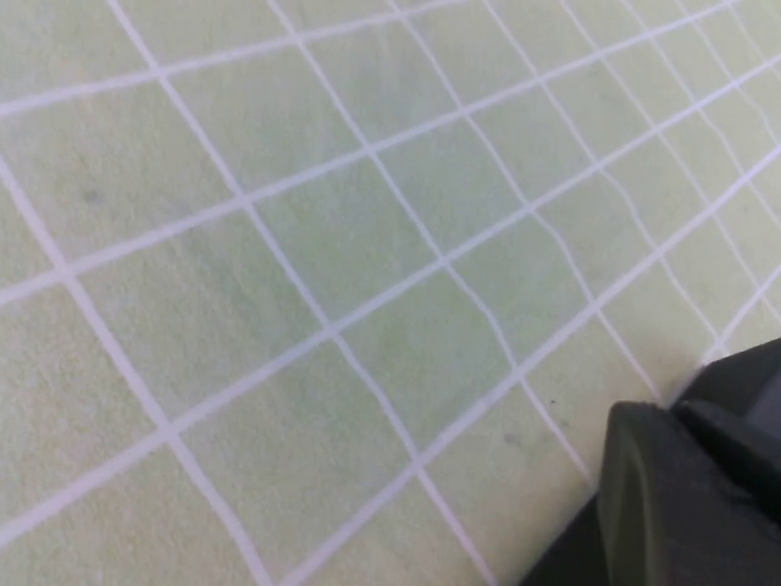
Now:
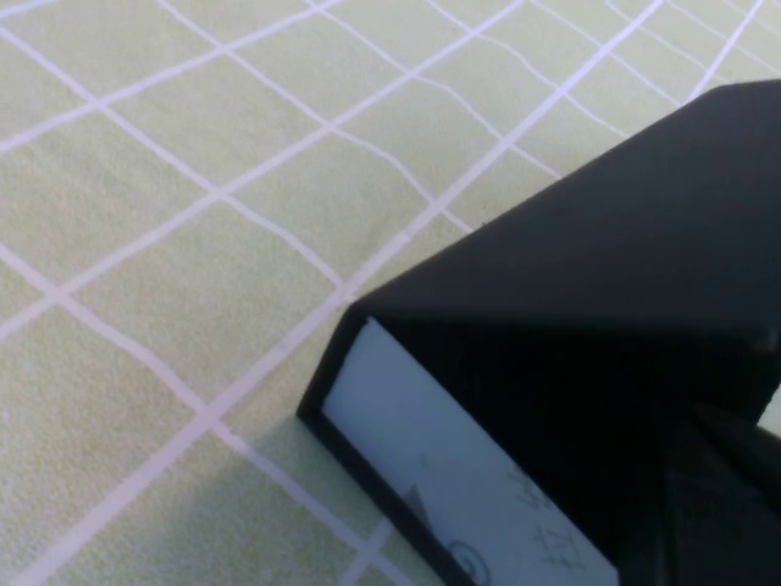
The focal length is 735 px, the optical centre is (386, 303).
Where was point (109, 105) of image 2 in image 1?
[255, 206]
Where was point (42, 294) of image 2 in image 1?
[160, 430]
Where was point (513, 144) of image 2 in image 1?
[600, 310]
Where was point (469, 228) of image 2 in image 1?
[540, 405]
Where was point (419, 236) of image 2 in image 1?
[494, 409]
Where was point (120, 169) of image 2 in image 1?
[251, 288]
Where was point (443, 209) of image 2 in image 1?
[522, 378]
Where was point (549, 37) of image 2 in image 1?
[664, 183]
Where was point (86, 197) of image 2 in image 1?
[216, 317]
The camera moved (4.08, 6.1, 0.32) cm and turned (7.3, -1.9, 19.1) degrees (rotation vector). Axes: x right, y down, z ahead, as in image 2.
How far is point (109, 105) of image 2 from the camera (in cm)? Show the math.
Same point in image 1: (255, 206)
Lens distortion: small
Corrected for the turn = (255, 206) rotated by (-7.3, 1.9, -19.1) degrees = (271, 342)
Disparity in y = 342 − 105 = 237 px
Pixels from centre = 342 − 303 = 39 px
Depth = (focal length × move down − pixels from centre × move ahead) / disparity = (735 × 6.1 − 39 × 0.32) / 237 = (4483.5 − 12.48) / 237 = 4471.02 / 237 = 18.9 cm
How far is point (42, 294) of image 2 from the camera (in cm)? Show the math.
Same point in image 1: (160, 430)
Lens distortion: small
Corrected for the turn = (160, 430) rotated by (-7.3, 1.9, -19.1) degrees = (249, 592)
Disparity in y = 592 − 294 = 298 px
Pixels from centre = 592 − 303 = 289 px
Depth = (focal length × move down − pixels from centre × move ahead) / disparity = (735 × 6.1 − 289 × 0.32) / 298 = (4483.5 − 92.48) / 298 = 4391.02 / 298 = 14.7 cm
